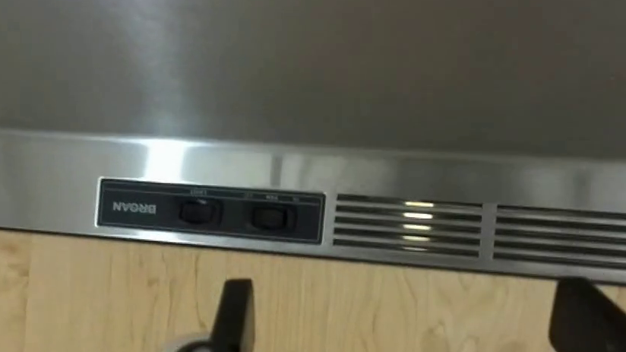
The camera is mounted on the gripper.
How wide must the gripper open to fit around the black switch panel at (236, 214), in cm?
approximately 2.9 cm
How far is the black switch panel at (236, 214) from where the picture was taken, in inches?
approximately 13.2 in
